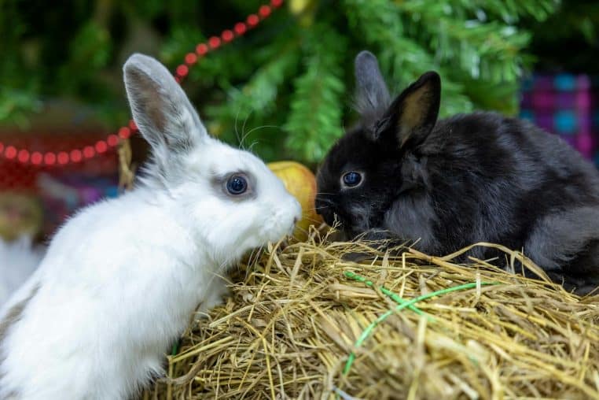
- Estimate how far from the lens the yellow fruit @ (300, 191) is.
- Roughly 64.9 centimeters.
